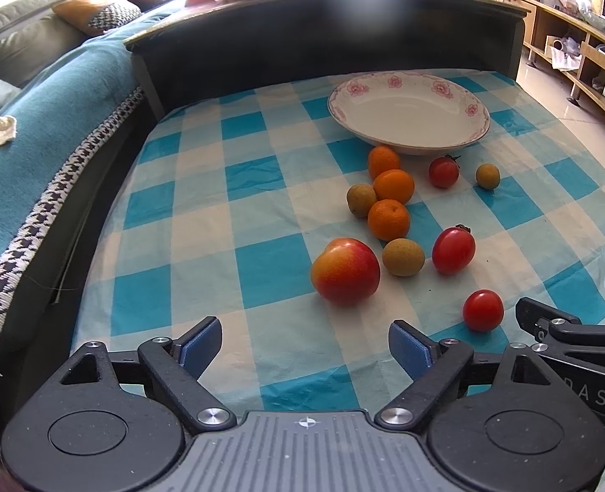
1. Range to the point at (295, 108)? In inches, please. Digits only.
15.0
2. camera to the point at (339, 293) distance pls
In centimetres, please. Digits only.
18.9
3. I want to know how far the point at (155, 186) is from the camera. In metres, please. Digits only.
0.310
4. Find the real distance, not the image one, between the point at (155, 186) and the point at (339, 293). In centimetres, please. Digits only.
24.0
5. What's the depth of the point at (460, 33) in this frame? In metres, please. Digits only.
0.362
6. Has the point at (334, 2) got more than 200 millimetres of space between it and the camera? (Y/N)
Y.
